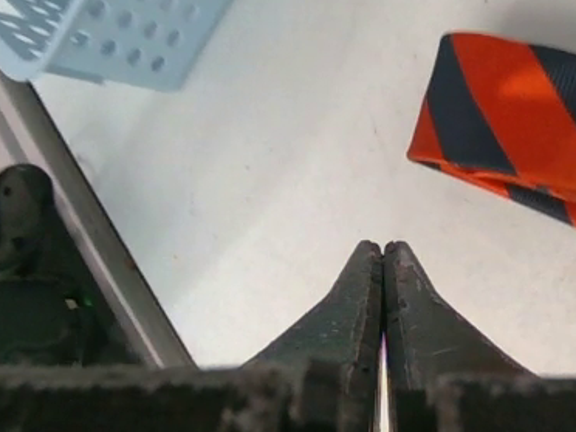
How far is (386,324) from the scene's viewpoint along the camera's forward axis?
9.9 centimetres

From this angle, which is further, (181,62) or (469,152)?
(181,62)

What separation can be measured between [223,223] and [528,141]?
17.1 centimetres

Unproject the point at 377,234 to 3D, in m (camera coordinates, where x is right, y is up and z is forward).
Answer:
(0.039, -0.008, 0.286)

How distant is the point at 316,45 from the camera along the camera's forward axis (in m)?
0.308

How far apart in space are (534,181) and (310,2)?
160mm

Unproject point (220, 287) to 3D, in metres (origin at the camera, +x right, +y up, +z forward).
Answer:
(-0.031, -0.034, 0.331)

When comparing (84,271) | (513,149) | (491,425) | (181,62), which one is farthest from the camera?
(84,271)

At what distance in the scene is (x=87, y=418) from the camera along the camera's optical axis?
1.40 inches

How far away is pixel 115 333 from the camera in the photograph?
0.361 m

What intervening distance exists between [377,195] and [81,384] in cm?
25.4

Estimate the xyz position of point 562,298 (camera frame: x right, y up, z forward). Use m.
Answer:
(0.103, -0.031, 0.240)

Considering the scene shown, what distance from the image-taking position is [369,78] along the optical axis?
0.292m

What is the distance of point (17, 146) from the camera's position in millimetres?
421

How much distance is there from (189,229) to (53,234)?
0.088m

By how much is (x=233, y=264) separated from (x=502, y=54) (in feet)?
0.554

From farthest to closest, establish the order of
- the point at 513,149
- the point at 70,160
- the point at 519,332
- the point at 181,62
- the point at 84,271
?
the point at 70,160, the point at 84,271, the point at 181,62, the point at 519,332, the point at 513,149

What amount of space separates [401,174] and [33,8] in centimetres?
21.0

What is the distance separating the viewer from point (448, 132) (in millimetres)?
217

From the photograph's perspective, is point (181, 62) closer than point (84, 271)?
Yes

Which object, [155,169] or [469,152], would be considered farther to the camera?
[155,169]

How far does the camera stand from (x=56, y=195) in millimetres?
396

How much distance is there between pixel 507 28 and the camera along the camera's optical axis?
10.13 inches
